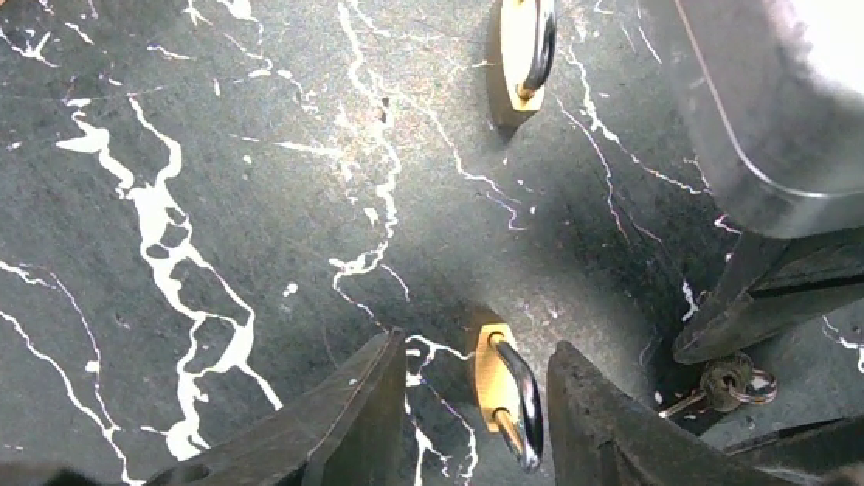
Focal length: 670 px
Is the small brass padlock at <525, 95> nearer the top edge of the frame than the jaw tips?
yes
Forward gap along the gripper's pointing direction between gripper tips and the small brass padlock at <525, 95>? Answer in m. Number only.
0.061
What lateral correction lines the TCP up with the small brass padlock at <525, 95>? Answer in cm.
right by 1.3
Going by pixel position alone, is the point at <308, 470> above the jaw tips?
no
